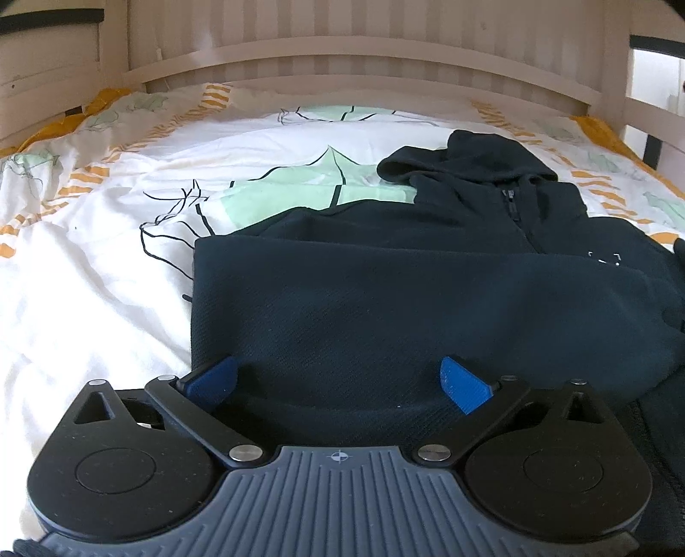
d(the spot at pixel (532, 447), the spot at pixel (300, 306)) (centimetres): 12.4
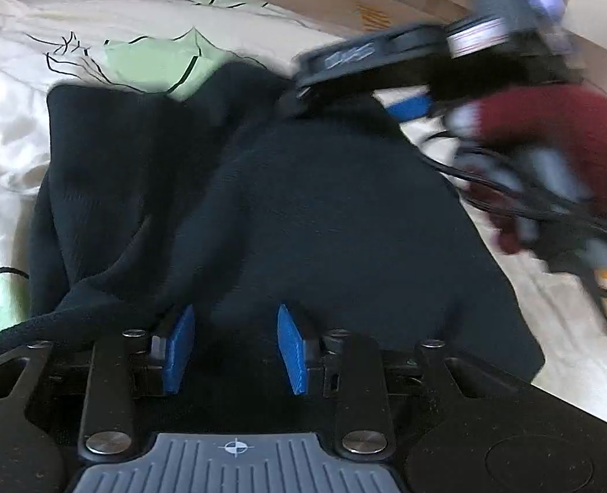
d(the spot at pixel (258, 437), the spot at pixel (259, 229)) (centimetres): 11.1
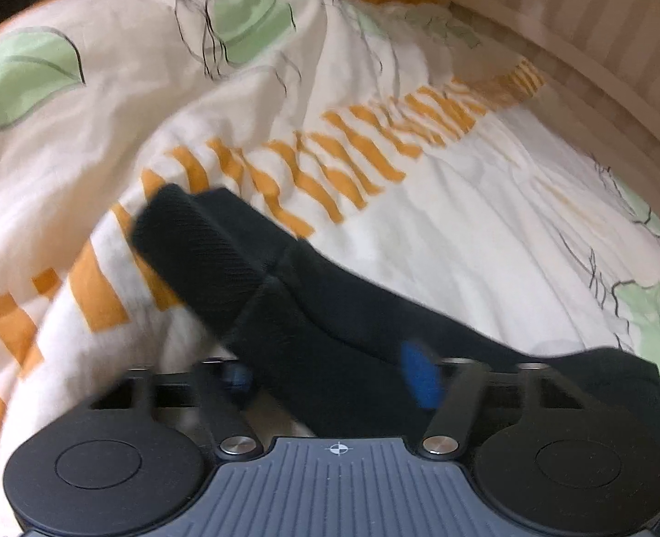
d(the spot at pixel (309, 216), the spot at pixel (240, 135)) (centimetres): 8.9
